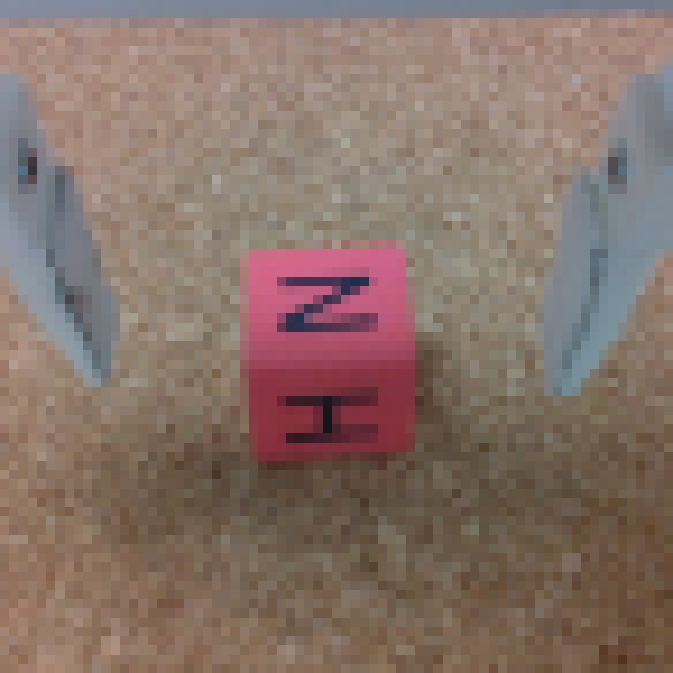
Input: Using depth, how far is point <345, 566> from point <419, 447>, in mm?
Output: 35 mm.
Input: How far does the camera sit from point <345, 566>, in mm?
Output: 205 mm.
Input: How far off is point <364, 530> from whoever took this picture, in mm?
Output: 210 mm.
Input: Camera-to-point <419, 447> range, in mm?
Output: 224 mm.
